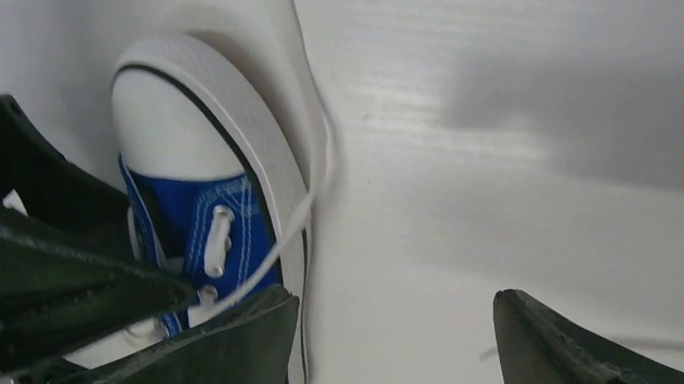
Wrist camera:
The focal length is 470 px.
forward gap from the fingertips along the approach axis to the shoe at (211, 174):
2.7 inches
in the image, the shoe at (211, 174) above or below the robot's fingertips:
Above
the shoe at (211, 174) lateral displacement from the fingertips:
Left: 3.2 inches
